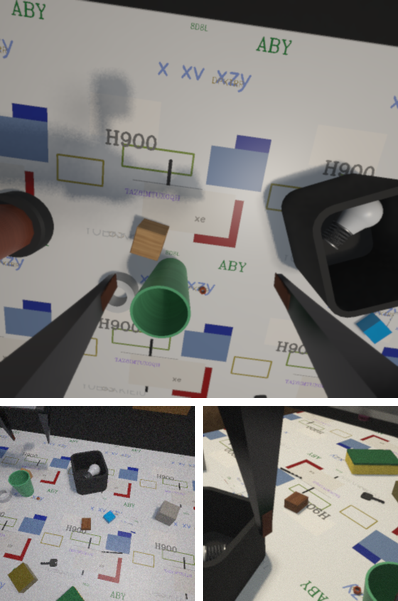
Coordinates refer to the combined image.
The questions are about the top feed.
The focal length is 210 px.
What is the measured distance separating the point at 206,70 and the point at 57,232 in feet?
0.958

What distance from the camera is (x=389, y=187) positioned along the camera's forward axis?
19.4 centimetres

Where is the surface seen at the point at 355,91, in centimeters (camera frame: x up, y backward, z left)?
(12.8, -25.1, -18.7)

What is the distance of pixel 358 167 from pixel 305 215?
122 mm

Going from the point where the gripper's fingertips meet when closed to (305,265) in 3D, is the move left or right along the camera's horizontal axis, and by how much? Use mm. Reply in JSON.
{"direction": "right", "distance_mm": 130}

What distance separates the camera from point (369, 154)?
26.7 centimetres

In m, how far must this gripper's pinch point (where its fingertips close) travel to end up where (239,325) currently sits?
0.243

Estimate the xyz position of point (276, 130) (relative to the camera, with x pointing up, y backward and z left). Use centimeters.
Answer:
(8.5, -26.3, -9.7)

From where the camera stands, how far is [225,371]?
0.346 metres

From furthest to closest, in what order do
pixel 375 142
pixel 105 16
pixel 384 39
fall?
pixel 384 39 → pixel 375 142 → pixel 105 16

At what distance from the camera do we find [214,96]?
256 mm

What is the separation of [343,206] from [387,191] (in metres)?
0.040

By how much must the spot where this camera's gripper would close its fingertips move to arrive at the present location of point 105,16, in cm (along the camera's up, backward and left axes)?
(26.1, -10.0, 10.4)

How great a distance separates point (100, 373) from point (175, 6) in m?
1.133

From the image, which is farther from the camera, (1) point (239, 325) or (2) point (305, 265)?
(1) point (239, 325)

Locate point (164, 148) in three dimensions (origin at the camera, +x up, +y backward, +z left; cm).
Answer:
(6.5, -27.0, 4.5)

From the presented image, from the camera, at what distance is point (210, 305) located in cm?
31.9

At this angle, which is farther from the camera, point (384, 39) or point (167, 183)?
point (384, 39)

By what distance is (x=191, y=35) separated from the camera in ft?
0.794

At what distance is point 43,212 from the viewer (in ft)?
0.918

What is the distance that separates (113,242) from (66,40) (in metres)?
0.254

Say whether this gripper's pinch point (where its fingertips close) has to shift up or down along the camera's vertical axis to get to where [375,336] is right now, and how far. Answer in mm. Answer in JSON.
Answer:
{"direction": "down", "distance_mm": 147}

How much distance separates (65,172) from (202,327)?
0.301m

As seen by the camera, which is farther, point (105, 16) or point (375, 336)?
point (375, 336)

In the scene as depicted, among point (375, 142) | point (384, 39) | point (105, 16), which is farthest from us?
point (384, 39)

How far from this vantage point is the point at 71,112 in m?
0.263

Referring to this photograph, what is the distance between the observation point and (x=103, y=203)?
0.288 metres
